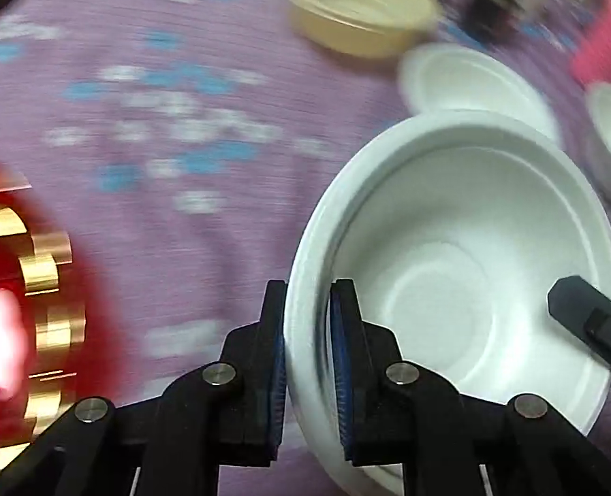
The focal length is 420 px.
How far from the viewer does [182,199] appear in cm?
24.5

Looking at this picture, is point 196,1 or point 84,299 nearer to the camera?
point 84,299

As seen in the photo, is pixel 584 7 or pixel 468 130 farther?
pixel 584 7

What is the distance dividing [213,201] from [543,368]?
0.20 m

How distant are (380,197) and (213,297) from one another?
121mm

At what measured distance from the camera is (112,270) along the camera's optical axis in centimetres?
21.7

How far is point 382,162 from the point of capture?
0.12 m

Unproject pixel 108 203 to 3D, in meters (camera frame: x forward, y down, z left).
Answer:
(0.233, -0.024, 0.119)

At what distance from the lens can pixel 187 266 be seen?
8.92 inches

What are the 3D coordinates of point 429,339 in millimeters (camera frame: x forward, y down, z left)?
(158, 37, -48)

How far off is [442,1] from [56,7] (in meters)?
0.42

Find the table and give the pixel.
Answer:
[125, 146]

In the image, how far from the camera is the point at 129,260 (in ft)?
0.72

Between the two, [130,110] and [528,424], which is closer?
[528,424]

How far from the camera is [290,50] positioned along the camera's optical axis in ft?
1.05

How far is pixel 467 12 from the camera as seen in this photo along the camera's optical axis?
37.6cm

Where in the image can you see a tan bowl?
(360, 7)

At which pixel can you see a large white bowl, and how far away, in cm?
(466, 282), 16.3 cm

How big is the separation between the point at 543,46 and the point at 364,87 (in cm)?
29.5

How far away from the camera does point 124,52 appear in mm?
288
